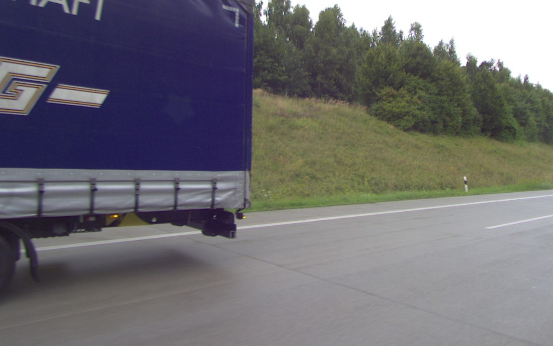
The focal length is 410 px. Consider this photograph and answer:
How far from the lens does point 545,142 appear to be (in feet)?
204

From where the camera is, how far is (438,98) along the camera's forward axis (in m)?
42.3

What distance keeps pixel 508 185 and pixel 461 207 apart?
58.1 ft

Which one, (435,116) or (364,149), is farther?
(435,116)

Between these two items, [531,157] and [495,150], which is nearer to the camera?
[495,150]

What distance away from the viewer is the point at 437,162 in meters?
31.7

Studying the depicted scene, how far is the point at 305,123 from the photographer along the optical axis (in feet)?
98.3

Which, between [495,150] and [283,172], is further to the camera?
[495,150]

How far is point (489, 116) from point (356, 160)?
3518 centimetres

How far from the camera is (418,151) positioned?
33.3 m

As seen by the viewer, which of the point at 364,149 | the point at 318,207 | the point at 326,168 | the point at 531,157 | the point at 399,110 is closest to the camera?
the point at 318,207

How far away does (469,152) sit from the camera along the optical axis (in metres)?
39.2

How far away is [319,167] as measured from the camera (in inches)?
924

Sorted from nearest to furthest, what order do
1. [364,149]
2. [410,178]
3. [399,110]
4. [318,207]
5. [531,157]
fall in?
[318,207] → [410,178] → [364,149] → [399,110] → [531,157]

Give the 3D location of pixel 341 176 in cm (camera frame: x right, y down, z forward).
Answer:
(370, 19, 2303)

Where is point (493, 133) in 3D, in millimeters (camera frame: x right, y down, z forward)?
(28740, -5045, 52782)

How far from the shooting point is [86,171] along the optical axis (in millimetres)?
4872

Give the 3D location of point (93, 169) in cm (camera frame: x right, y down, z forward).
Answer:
(-216, -5, 495)

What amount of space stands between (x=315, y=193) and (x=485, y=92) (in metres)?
41.8

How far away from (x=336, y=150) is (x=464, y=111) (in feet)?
91.2

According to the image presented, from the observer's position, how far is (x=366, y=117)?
3832cm

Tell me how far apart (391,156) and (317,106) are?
9.90 meters

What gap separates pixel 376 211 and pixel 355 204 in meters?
2.61
